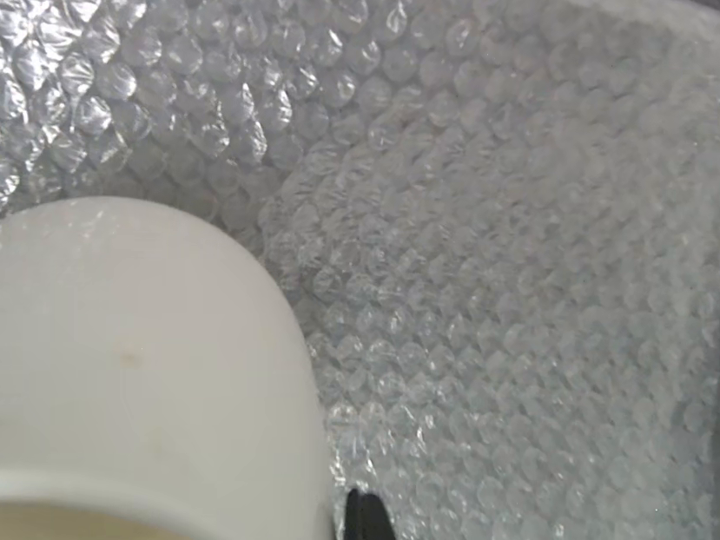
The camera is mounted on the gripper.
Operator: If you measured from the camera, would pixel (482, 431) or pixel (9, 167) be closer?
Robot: pixel (9, 167)
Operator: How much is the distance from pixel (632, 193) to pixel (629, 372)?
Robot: 2.4 in
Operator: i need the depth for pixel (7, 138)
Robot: 5.8 in
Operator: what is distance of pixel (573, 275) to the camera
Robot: 8.2 in
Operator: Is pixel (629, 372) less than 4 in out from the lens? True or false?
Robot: false
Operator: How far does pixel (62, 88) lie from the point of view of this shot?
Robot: 5.9 in
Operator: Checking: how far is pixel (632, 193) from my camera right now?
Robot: 8.3 in
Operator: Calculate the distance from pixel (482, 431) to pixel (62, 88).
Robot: 6.5 in
